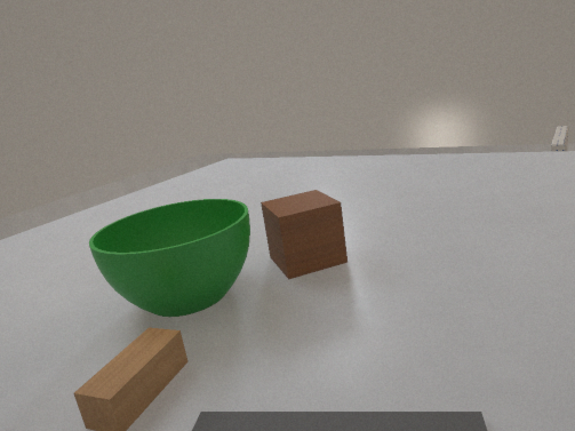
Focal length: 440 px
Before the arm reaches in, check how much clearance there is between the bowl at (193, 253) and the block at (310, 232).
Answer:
Around 18 millimeters.
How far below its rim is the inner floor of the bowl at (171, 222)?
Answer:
Around 52 millimeters.
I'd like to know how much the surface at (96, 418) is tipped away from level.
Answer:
Around 90 deg.
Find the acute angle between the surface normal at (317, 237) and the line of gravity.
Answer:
Around 90 deg.
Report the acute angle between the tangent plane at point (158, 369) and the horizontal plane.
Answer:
Around 90 deg.
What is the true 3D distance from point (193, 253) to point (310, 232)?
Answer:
Around 92 millimeters.
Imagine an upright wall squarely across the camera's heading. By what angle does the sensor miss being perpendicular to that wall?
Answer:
Around 72 deg.
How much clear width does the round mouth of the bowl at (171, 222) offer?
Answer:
Around 100 millimeters.
